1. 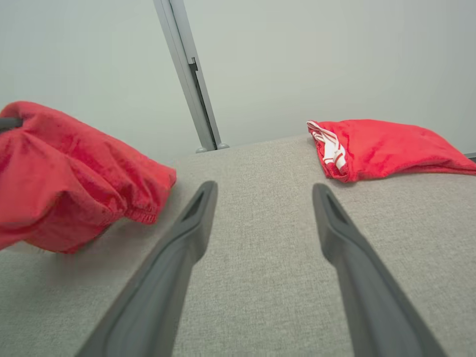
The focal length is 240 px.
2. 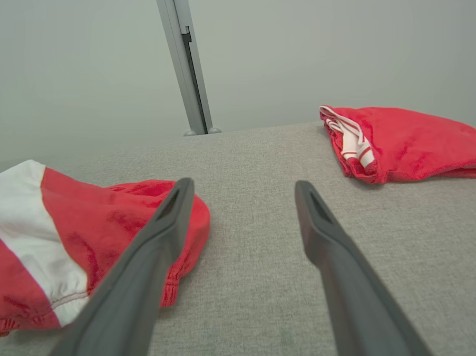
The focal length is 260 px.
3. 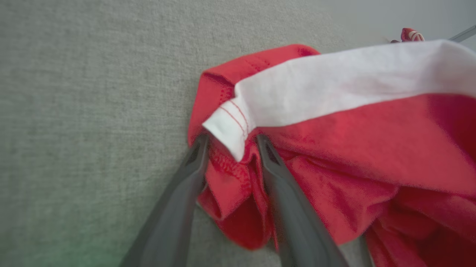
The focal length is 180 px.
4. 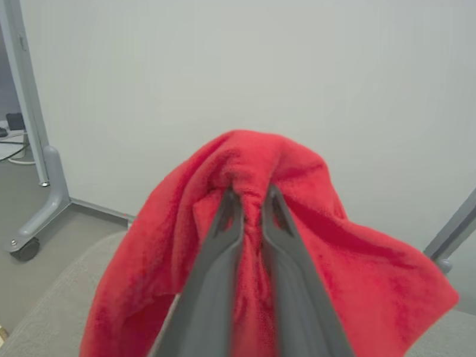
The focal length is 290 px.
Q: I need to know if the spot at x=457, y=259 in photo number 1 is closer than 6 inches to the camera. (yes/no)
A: No.
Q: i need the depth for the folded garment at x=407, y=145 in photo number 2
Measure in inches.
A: About 11.0 inches.
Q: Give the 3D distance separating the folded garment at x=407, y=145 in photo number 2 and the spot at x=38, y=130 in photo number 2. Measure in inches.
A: About 34.9 inches.
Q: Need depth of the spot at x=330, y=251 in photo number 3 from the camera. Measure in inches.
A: About 2.1 inches.
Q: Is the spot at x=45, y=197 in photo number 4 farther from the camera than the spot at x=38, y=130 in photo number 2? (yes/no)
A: Yes.
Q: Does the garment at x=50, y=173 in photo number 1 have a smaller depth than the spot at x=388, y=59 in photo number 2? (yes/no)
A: Yes.
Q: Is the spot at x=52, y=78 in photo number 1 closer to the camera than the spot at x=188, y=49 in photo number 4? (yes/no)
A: No.
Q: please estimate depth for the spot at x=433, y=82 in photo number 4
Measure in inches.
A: About 17.9 inches.
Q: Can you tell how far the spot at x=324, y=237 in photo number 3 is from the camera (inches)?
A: About 2.2 inches.
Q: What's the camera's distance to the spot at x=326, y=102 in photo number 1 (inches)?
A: About 26.5 inches.
